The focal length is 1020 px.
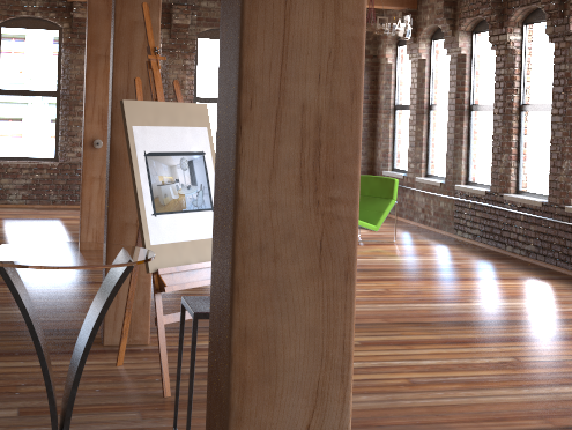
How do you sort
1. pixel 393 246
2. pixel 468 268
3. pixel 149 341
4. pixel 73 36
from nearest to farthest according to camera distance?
pixel 149 341
pixel 468 268
pixel 393 246
pixel 73 36

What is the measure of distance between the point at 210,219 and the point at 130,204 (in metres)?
0.83

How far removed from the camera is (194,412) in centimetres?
530

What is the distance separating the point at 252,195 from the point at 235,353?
35 cm

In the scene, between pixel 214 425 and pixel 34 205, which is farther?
pixel 34 205

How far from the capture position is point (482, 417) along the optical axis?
17.4 feet

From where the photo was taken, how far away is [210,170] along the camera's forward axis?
6091mm

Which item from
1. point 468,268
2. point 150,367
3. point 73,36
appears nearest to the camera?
point 150,367

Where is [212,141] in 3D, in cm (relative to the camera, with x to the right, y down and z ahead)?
(-44, -44, 614)

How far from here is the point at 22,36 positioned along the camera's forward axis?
15386 mm

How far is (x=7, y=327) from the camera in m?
7.16

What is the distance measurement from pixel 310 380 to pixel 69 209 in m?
13.4

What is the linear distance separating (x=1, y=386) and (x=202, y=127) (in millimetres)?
1812

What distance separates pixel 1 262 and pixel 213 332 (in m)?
1.67

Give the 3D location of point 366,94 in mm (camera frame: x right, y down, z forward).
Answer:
(1316, -1963, 16520)

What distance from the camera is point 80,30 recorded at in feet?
50.2

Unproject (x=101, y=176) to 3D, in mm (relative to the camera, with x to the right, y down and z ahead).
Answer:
(-1944, -415, 10906)

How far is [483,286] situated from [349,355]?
7.31 meters

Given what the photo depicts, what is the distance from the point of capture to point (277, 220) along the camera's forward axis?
2.31m

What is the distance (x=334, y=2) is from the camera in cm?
229

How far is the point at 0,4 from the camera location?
593 inches

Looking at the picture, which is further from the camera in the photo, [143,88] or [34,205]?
[34,205]

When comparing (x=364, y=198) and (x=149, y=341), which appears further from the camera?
(x=364, y=198)
